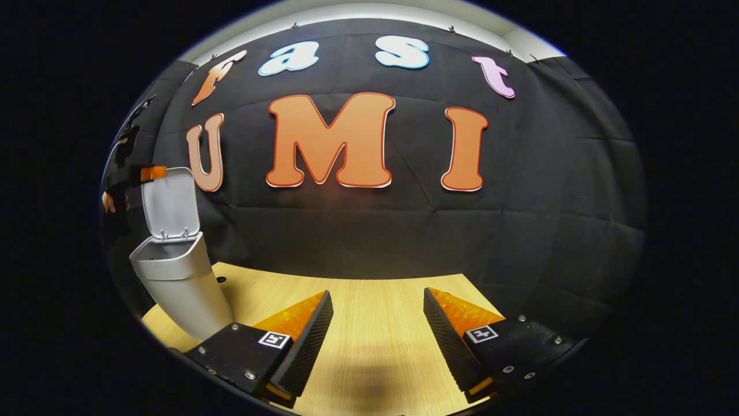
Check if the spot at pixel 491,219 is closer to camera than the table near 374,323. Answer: No.
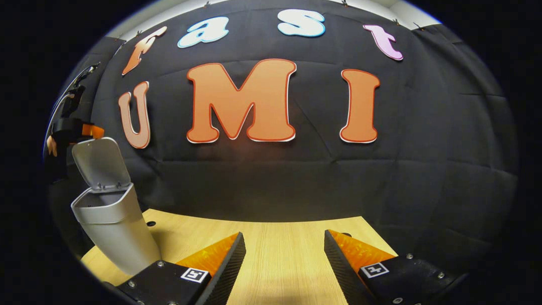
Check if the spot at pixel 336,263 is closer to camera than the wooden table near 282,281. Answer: Yes.
